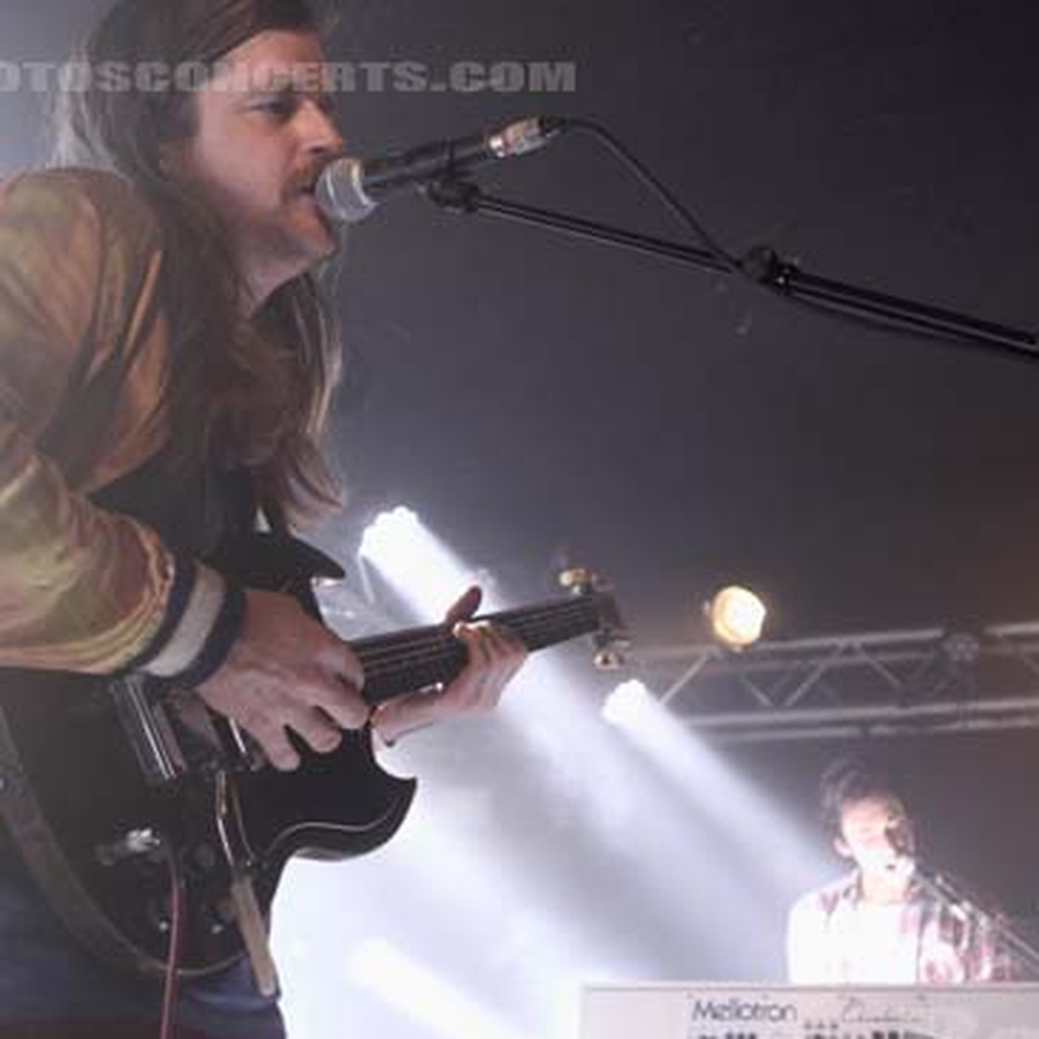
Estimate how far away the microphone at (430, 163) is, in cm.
204.7
